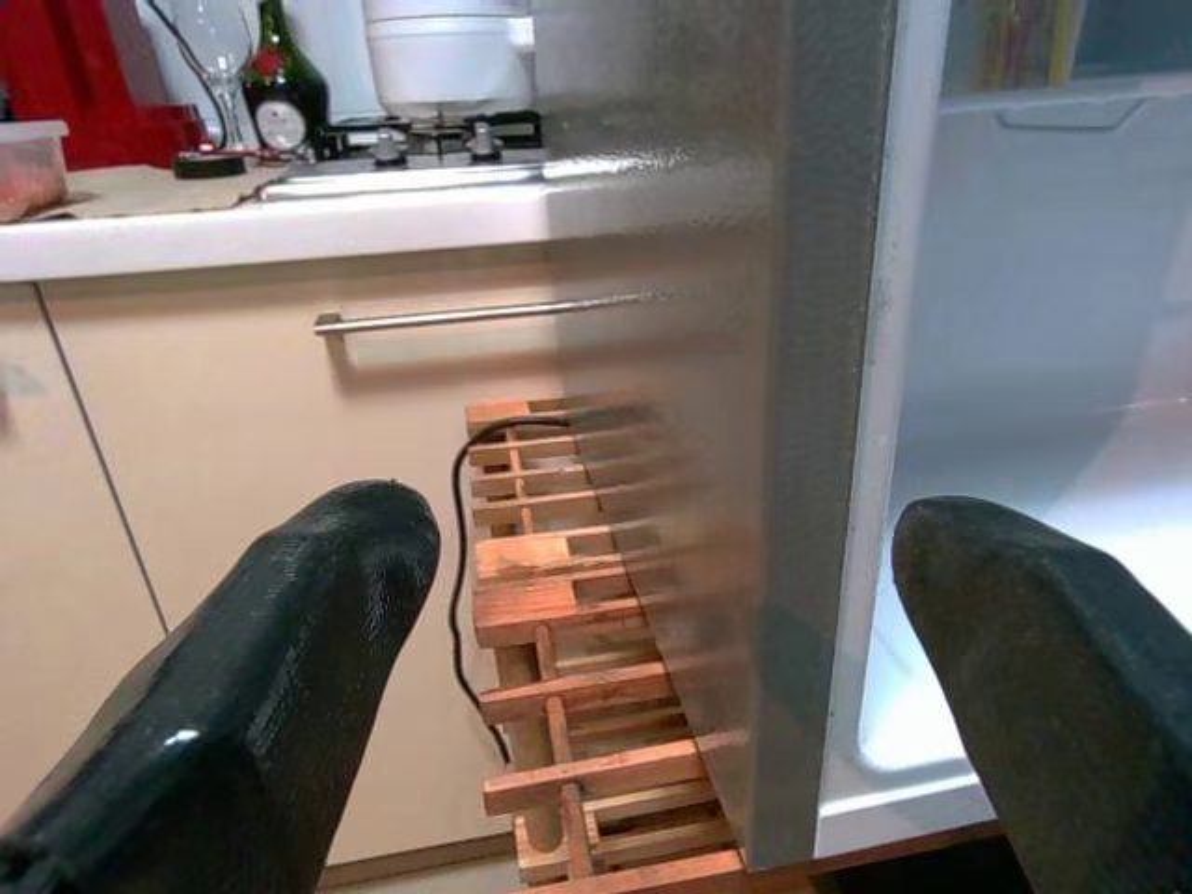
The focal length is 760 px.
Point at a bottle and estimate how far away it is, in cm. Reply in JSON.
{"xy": [287, 94], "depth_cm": 86.6}
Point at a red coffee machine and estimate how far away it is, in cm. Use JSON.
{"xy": [77, 56], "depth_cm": 81.6}
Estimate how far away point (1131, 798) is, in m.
0.061
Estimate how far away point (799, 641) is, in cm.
21.6
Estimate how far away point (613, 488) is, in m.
0.413
